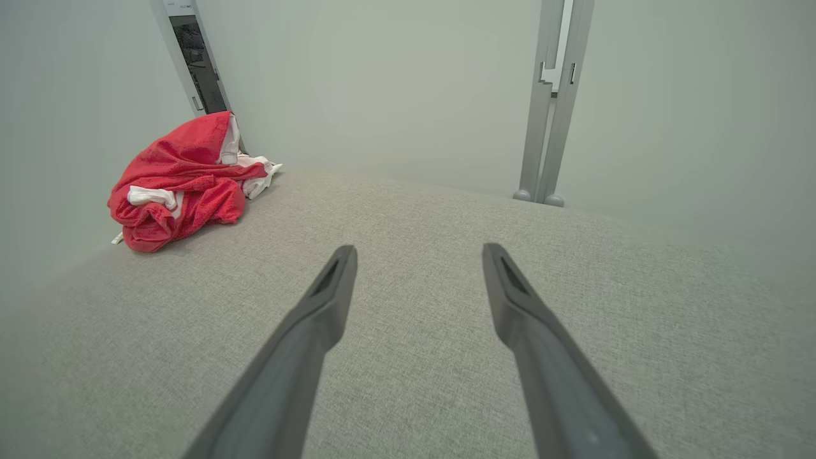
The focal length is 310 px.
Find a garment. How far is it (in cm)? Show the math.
Position in the image: (182, 182)
Edges: (156, 140), (209, 224)
Apparent size = sqrt((209 - 156)**2 + (224 - 140)**2) = 99 px
Actual size ~ 11.6 cm
Distance = focal length * actual size / apparent size = 310 * 11.6 / 99 = 36.3 cm
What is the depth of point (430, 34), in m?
0.638
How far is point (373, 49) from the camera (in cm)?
71.2
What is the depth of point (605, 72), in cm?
53.6
